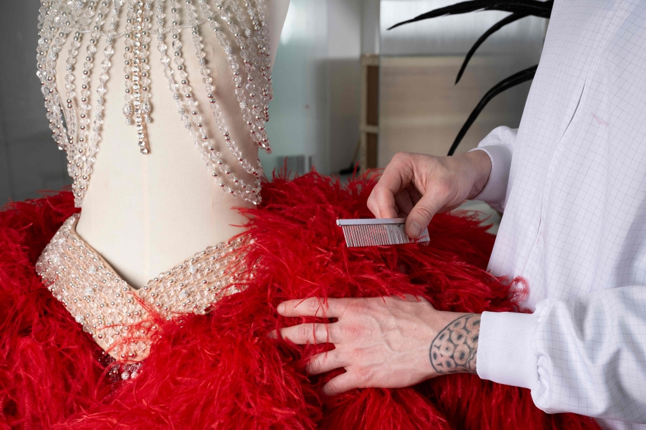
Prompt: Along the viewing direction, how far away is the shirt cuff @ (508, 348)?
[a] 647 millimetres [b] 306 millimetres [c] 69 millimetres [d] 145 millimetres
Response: [a]

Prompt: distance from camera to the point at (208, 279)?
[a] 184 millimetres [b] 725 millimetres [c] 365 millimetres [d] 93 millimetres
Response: [b]

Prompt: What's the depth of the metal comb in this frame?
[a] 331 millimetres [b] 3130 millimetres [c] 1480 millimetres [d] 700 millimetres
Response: [d]

